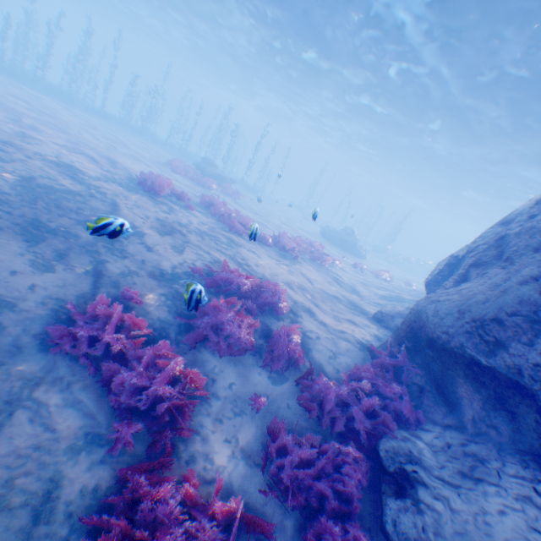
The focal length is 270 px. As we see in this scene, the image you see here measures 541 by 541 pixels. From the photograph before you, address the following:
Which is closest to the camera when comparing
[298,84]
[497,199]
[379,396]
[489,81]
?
[379,396]

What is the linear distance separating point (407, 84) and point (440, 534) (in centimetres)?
2390

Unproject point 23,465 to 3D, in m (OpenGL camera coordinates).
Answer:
(-3.00, -2.37, -3.29)

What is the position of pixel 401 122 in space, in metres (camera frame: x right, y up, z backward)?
(12.33, 13.93, -25.55)

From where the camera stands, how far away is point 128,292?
18.6 ft

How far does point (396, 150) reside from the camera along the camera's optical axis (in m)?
33.7

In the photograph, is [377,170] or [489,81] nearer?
[489,81]

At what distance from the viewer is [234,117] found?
7906 centimetres

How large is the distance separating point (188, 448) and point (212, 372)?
1445 mm

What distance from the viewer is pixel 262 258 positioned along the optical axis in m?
10.9

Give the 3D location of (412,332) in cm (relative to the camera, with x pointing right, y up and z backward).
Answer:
(335, -146, -637)

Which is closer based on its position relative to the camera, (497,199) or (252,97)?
(497,199)

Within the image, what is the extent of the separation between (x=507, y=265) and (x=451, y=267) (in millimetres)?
3634

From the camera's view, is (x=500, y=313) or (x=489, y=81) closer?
(x=500, y=313)

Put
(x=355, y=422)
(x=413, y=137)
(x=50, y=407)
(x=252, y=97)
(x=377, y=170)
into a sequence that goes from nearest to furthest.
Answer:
(x=50, y=407) < (x=355, y=422) < (x=413, y=137) < (x=252, y=97) < (x=377, y=170)

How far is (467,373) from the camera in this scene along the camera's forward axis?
525 cm

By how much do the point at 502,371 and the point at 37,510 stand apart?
23.3ft

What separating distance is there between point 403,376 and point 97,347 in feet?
20.1

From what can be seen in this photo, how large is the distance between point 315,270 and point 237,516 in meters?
10.8

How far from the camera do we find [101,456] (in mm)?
3711

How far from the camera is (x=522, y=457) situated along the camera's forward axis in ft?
14.7

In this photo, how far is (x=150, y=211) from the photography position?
30.9 ft

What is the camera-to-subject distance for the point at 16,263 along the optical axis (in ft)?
16.7
